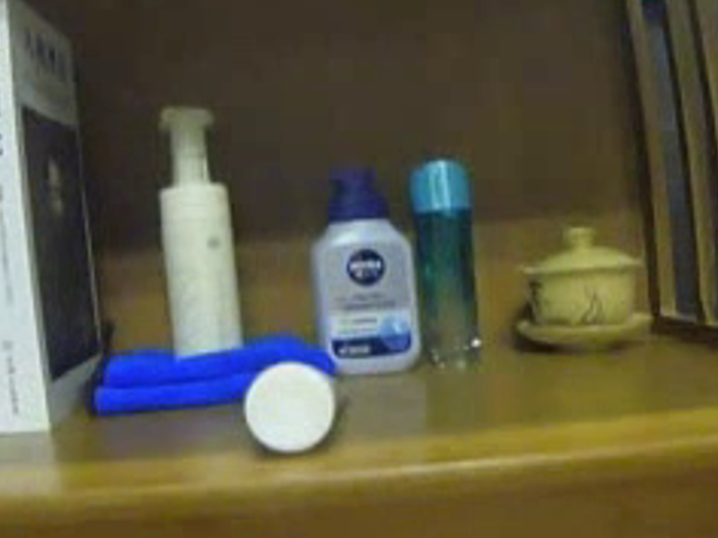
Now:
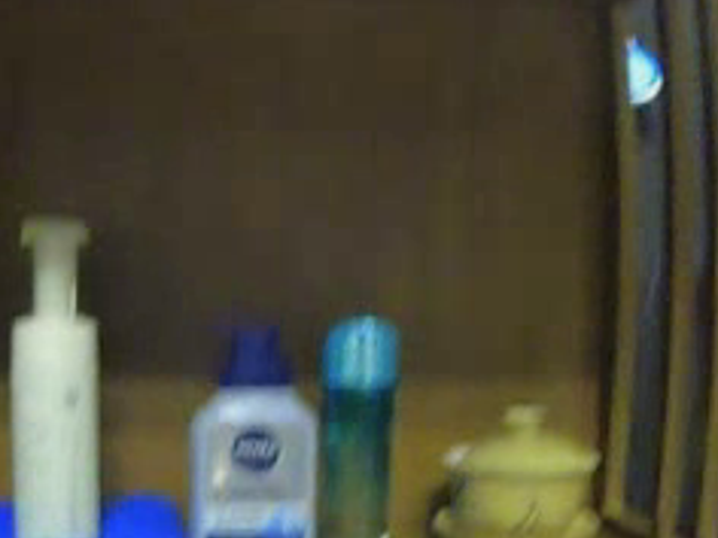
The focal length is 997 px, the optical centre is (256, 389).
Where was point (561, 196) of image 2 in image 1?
[587, 56]
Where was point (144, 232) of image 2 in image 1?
[256, 111]
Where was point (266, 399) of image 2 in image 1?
[369, 228]
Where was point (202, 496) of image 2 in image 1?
[326, 308]
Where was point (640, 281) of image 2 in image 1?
[661, 123]
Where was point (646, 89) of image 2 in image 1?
out of view
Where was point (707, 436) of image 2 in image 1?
out of view
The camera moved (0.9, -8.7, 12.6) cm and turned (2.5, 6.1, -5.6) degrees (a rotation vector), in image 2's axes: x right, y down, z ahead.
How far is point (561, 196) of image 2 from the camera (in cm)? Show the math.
Same point in image 1: (587, 56)
Lens distortion: too large to triangulate
Estimated depth ≈ 58.1 cm
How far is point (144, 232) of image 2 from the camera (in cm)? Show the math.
Same point in image 1: (256, 111)
Lens distortion: too large to triangulate
Estimated depth ≈ 58.0 cm
